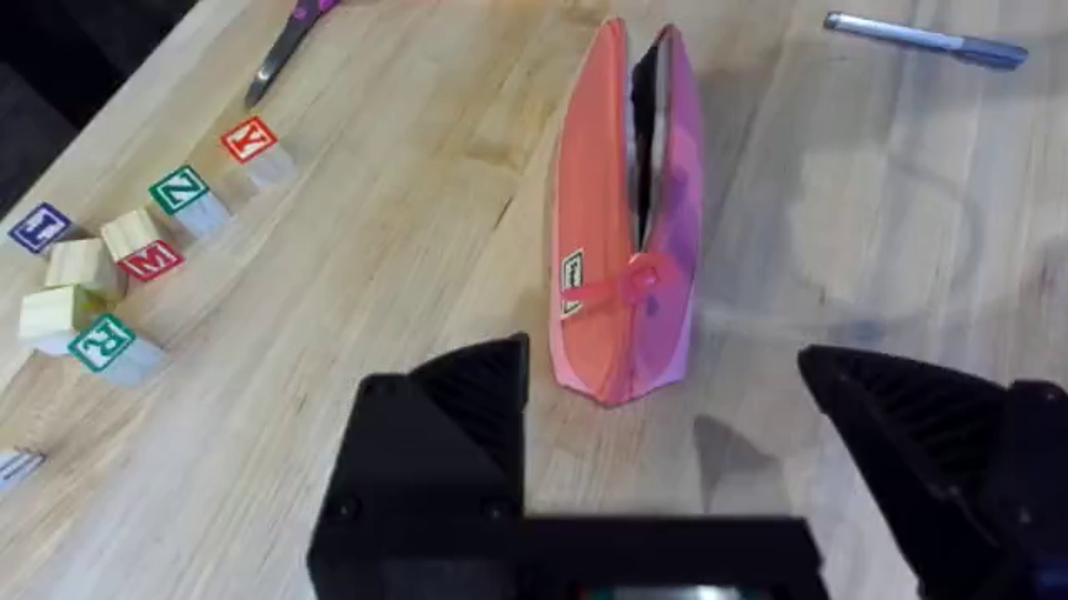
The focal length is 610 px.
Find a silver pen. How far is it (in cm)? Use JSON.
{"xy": [988, 52], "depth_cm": 44.8}
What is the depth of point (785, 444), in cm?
34.5
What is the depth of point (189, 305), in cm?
38.8
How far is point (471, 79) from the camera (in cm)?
45.9
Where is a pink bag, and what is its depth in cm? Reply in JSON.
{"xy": [628, 164], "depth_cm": 31.2}
